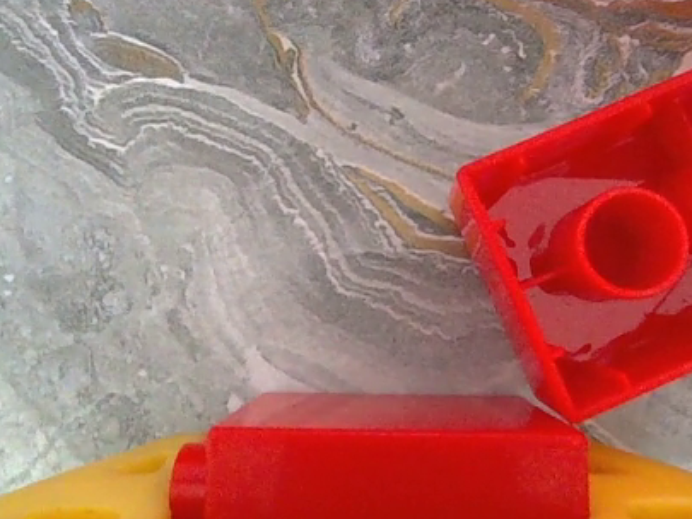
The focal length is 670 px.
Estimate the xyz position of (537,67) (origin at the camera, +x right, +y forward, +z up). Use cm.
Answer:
(3.0, 10.1, 3.0)

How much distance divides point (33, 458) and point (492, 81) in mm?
91

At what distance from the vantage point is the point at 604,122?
0.268 ft

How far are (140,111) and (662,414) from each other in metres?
0.091

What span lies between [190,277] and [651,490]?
0.068 m

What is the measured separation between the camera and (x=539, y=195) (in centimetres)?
9.7

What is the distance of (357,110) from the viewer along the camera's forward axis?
103mm

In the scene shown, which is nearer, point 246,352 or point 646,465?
point 646,465

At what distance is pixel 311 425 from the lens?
69mm

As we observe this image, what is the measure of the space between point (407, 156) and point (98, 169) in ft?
0.161

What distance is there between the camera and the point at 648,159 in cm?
9.4

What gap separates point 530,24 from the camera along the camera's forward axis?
10.2 cm

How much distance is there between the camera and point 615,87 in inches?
3.95

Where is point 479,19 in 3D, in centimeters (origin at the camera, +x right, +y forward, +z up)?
(2.1, 10.3, 3.8)

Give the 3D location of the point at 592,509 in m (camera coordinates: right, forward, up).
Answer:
(0.025, 0.069, -0.025)

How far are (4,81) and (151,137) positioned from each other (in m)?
0.027

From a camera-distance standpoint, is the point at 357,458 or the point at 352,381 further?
the point at 352,381

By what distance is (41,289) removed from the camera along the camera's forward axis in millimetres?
105

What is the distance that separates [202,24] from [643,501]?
0.091 meters

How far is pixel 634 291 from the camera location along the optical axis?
0.077 meters

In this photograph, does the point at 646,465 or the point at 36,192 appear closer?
the point at 646,465
